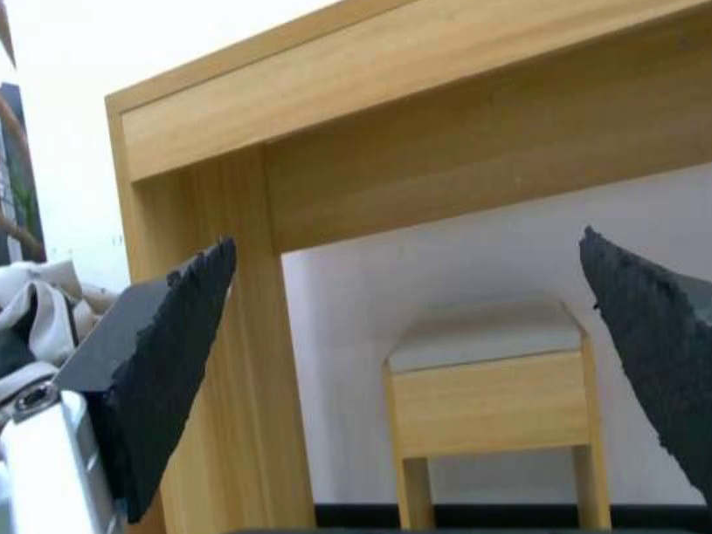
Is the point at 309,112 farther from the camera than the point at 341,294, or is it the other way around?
point at 341,294
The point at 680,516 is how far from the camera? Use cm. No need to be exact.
80
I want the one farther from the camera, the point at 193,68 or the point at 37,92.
point at 37,92
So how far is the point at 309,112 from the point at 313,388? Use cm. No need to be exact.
66
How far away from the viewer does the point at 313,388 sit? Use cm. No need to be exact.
109
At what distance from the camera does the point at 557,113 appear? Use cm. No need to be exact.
77
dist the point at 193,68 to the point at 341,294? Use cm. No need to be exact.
55
